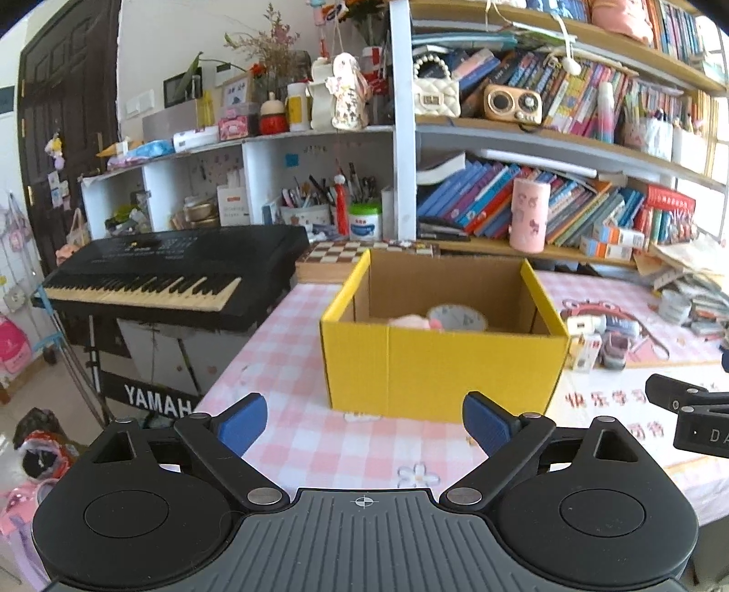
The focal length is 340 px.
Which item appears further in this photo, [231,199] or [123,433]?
[231,199]

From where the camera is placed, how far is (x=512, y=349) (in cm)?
28.2

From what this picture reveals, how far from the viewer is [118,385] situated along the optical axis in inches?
37.41

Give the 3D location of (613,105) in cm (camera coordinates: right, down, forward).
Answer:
(57.6, -48.5, 52.3)

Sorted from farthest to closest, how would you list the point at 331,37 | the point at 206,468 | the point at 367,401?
the point at 331,37 → the point at 367,401 → the point at 206,468

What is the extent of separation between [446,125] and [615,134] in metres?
0.454

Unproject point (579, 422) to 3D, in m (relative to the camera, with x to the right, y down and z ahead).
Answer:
(0.244, 0.124, 0.321)

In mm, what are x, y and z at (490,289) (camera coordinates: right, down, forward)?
(179, -35, 471)

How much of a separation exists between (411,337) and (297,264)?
41.1 cm

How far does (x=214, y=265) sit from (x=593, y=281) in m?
0.858

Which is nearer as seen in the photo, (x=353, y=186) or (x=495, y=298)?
(x=495, y=298)

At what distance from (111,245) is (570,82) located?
4.517 feet

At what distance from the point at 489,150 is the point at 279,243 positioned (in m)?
0.510

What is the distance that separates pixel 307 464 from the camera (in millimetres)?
303

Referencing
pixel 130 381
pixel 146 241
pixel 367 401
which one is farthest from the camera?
pixel 130 381

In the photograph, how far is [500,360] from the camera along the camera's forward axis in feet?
0.953

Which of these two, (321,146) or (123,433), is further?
(321,146)

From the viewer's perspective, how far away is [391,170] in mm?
928

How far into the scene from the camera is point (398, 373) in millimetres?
321

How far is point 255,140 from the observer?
75.7 cm

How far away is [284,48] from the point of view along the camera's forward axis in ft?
2.136

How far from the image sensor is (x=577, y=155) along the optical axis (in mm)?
716

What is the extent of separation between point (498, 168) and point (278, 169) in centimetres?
63.2
